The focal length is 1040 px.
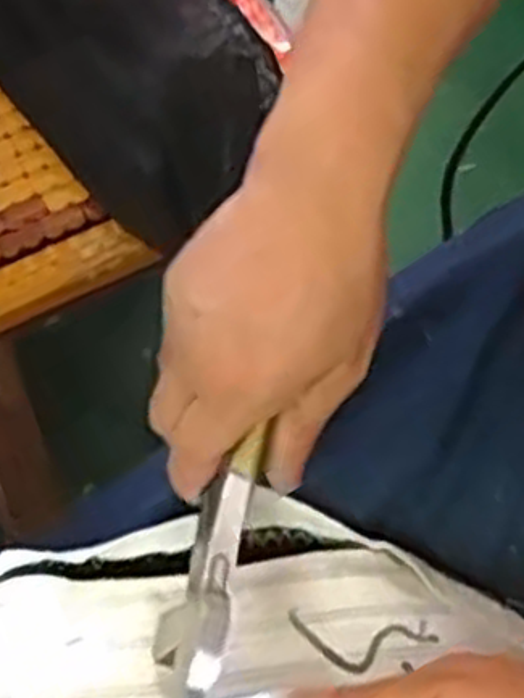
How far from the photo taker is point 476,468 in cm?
46.3

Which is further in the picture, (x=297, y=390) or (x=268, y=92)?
(x=268, y=92)

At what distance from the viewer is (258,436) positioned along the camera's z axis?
15.96 inches

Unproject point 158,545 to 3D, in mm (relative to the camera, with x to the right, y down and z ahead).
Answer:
(-43, 79, 447)

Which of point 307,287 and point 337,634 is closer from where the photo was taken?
point 307,287

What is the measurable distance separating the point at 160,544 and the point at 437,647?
11.8 centimetres

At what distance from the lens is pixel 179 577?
1.431 ft

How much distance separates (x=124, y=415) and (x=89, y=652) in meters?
0.72

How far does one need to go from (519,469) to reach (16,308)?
1.004 ft

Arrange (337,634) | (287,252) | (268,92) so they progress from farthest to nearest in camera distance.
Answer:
(268,92)
(337,634)
(287,252)

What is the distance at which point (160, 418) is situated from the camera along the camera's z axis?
0.43m

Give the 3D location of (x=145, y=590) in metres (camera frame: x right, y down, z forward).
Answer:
(-0.046, 0.094, 0.432)

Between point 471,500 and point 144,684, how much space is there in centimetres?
15.6

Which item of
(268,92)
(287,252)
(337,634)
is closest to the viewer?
(287,252)

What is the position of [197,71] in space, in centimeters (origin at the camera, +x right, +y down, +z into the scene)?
(-3.9, -16.6, 61.0)

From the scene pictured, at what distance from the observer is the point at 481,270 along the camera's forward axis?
1.557ft

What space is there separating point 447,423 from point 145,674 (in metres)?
0.16

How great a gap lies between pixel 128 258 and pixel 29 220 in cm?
6.6

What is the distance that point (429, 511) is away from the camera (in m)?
0.47

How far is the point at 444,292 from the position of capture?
0.47m

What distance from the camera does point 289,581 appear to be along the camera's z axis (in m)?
0.45

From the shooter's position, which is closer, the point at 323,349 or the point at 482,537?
the point at 323,349

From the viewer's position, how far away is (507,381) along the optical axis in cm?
46.4
